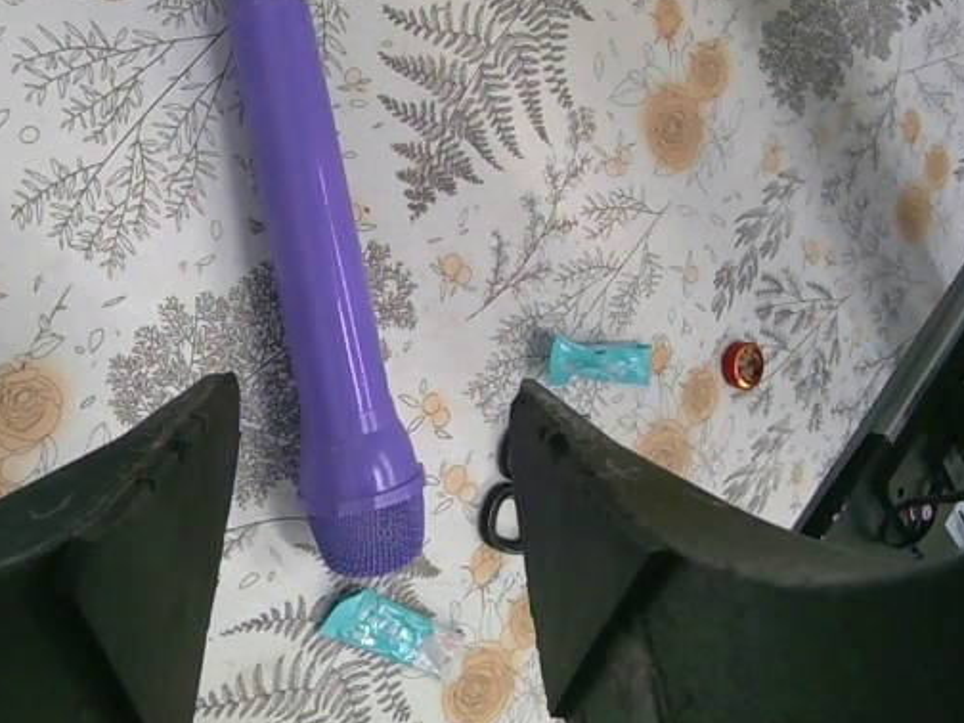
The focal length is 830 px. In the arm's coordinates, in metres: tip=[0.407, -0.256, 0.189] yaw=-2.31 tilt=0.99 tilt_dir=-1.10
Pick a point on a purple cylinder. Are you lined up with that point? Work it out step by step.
Purple cylinder: pixel (316, 284)
Going straight down, the gripper lands at: (152, 353)
Gap right in the picture ≈ 0.051 m
Gap up in the picture ≈ 0.025 m
Picture right, in the arm's axes = (cos(yaw), sin(yaw)) = (cos(-2.31), sin(-2.31)) = (-0.674, -0.739)
Picture up, in the arm's axes = (-sin(yaw), cos(yaw)) = (0.739, -0.674)
Move = gap right × picture right + gap up × picture up = 0.051 × (-0.674, -0.739) + 0.025 × (0.739, -0.674) = (-0.016, -0.055) m
Goal = tip + move = (0.407, -0.256) + (-0.016, -0.055) = (0.391, -0.311) m
Distance to move = √((-0.016)² + (-0.055)²) = 0.057 m
Lined up (within 0.02 m)? 0.057 ≥ 0.02, so no
